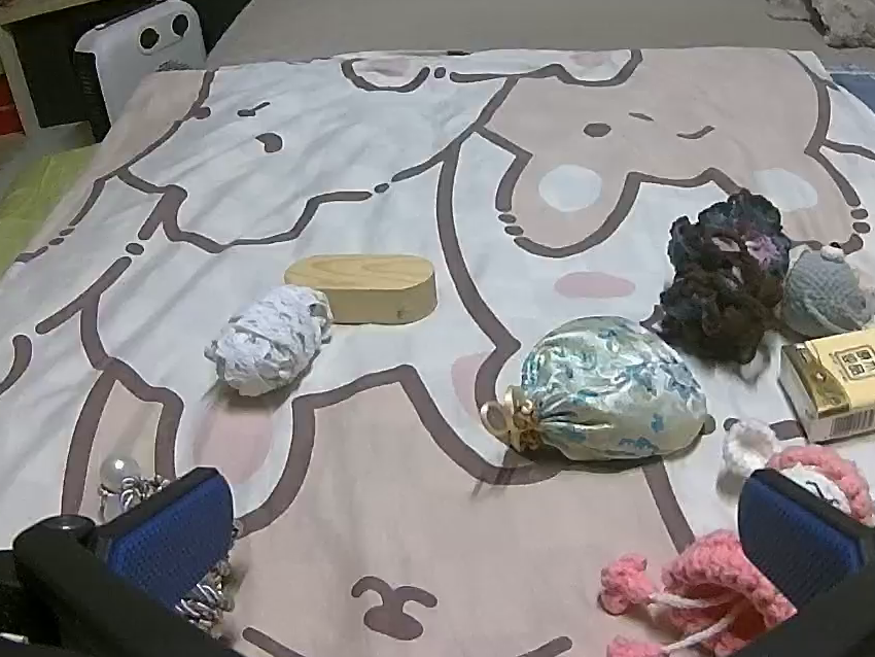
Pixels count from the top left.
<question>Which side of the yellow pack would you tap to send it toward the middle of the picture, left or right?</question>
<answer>right</answer>
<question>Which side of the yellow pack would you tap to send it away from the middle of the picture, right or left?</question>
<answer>left</answer>
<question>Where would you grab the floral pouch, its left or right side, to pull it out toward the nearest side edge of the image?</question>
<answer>right</answer>
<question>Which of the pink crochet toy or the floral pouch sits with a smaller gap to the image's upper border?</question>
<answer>the floral pouch</answer>
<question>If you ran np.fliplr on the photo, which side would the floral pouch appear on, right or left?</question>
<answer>left</answer>
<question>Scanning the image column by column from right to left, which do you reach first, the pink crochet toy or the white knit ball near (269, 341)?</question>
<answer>the pink crochet toy</answer>
